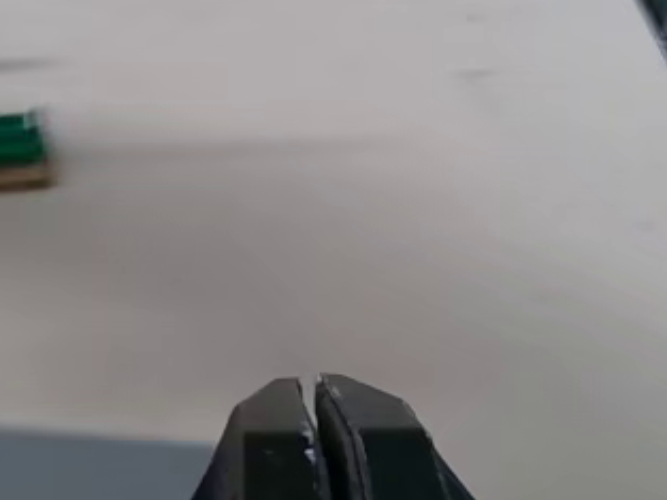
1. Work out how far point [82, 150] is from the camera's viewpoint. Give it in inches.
10.6 inches
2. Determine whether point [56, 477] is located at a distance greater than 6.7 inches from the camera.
No
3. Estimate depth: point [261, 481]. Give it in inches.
2.7 inches
